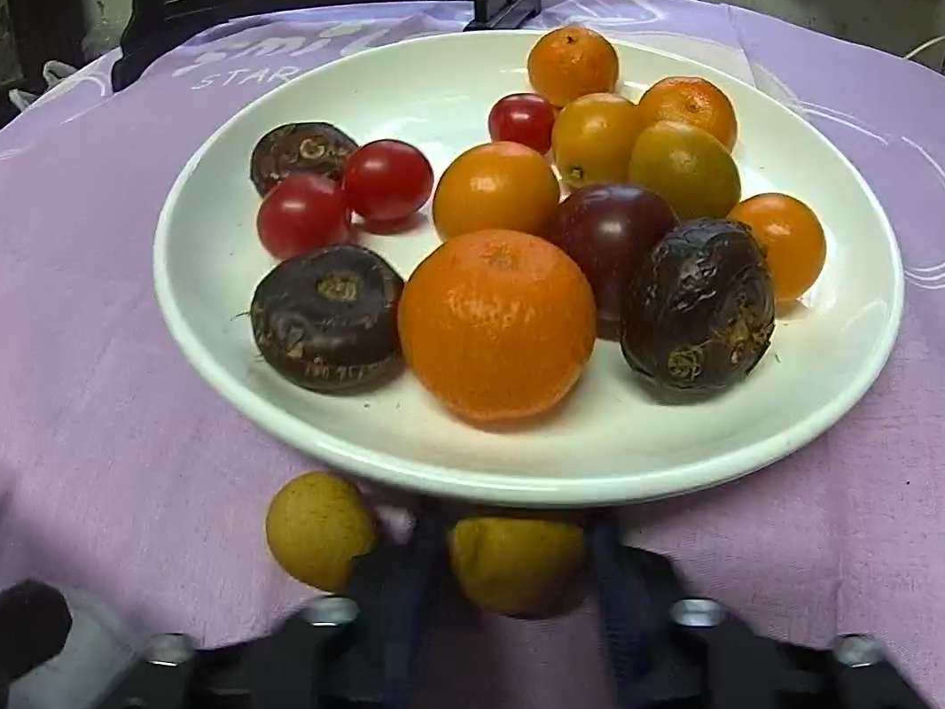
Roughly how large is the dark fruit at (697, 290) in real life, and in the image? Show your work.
Real size ≈ 4.2 cm
Endpoints: (697, 220), (697, 398)
Size in the image = 398 - 220 = 178 px
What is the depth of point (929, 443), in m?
0.130
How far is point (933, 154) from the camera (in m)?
0.234
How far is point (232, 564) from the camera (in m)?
0.115
